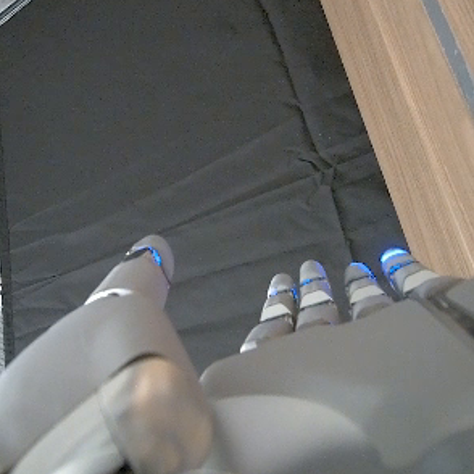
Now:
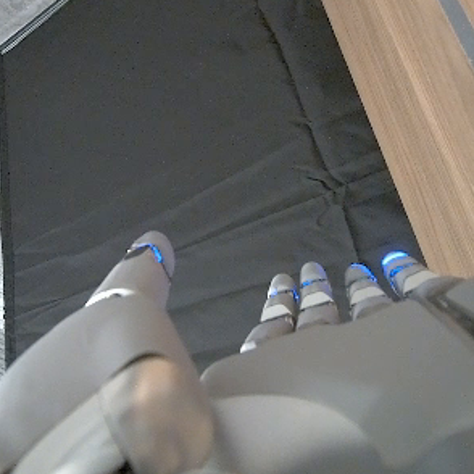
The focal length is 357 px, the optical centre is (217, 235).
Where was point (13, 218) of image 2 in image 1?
[8, 196]
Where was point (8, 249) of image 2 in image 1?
[3, 226]
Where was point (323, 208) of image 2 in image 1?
[312, 188]
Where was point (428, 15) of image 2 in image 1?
[408, 3]
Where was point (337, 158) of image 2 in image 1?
[326, 140]
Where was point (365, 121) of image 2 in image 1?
[353, 104]
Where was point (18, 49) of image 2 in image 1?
[9, 24]
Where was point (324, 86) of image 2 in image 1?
[316, 68]
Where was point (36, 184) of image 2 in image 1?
[30, 163]
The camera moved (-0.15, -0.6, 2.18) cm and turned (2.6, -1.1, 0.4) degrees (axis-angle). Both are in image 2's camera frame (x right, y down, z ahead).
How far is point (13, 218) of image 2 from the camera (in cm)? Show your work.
Match in image 1: (8, 196)
Lens distortion: small
Without the rotation = (8, 196) rotated by (-2.6, 1.1, -0.4) degrees = (18, 214)
Disparity in x = 18 - 13 = 5 px, too small to triangulate
Depth ≈ 90.5 cm
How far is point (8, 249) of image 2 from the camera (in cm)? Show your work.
Match in image 1: (3, 226)
Lens distortion: small
Without the rotation = (3, 226) rotated by (-2.6, 1.1, -0.4) degrees = (12, 244)
Disparity in y = 244 - 249 = -5 px, too small to triangulate
Depth ≈ 88.9 cm
